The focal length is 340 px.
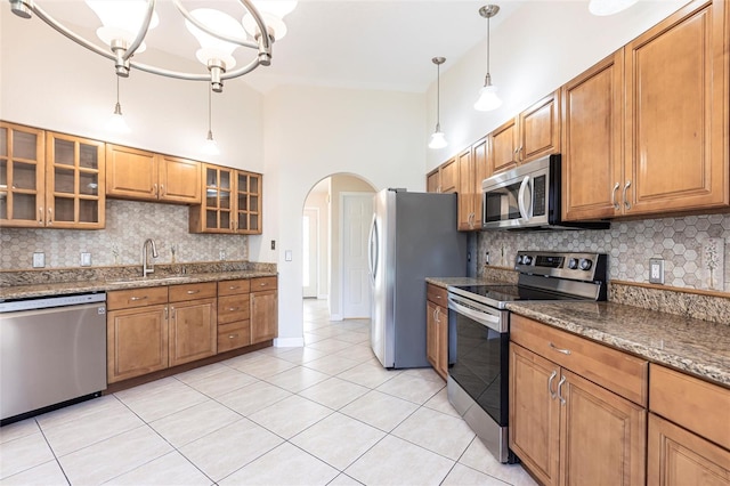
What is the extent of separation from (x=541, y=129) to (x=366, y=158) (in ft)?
8.05

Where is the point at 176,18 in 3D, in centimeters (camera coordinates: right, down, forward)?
(-166, -198, 296)

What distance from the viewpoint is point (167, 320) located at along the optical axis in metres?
3.12

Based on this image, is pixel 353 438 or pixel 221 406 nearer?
pixel 353 438

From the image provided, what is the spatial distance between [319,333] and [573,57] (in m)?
4.08

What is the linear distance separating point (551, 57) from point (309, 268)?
21.1ft

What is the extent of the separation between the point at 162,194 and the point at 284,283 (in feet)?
5.35

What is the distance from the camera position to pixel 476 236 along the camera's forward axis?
354 centimetres

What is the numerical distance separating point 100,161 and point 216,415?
244cm

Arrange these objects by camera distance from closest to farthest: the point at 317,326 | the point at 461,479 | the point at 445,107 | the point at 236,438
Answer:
the point at 461,479 → the point at 236,438 → the point at 445,107 → the point at 317,326

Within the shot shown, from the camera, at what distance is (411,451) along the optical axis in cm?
203

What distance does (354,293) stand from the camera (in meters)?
5.61

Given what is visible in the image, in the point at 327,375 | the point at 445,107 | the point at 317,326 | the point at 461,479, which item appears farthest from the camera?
the point at 317,326

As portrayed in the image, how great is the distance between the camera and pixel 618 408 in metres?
1.20

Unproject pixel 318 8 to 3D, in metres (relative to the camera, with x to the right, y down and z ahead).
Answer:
(-0.38, -1.94, 2.77)

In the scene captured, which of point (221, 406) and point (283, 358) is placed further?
point (283, 358)

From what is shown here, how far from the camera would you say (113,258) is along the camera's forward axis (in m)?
3.30

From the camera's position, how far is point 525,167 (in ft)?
7.28

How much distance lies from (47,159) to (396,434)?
134 inches

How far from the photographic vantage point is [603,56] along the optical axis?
183 centimetres

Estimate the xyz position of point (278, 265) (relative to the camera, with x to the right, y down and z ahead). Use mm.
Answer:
(-1061, 274, 4137)

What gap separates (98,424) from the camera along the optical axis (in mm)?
2320
